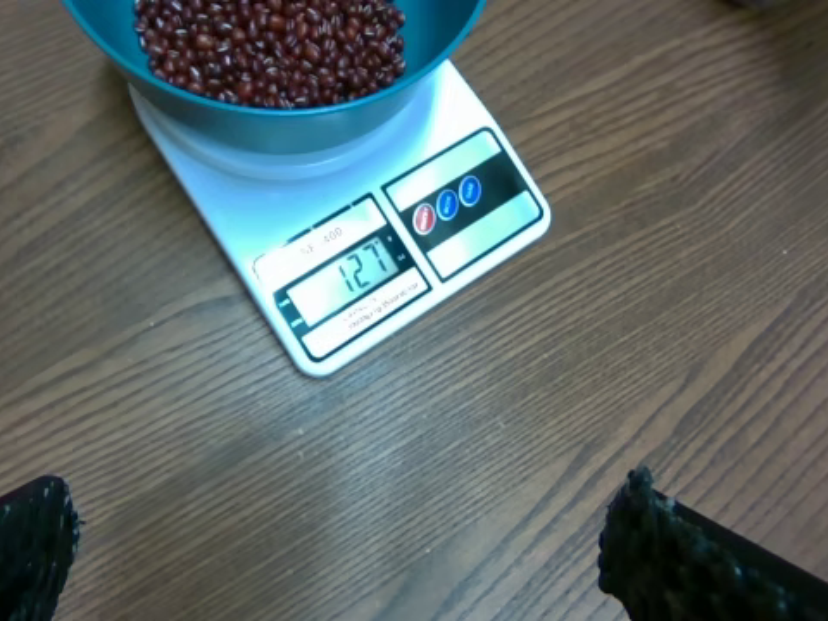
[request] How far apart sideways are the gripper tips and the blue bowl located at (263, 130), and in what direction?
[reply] left: 3.1 centimetres
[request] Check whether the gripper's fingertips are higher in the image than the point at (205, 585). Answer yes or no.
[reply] yes
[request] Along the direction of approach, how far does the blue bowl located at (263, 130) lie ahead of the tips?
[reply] 14.1 centimetres
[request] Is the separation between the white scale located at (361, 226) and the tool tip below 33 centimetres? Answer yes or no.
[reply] yes
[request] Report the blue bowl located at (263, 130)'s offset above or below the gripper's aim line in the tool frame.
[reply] up: 4.2 centimetres
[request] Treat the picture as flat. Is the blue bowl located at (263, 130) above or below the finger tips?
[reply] above
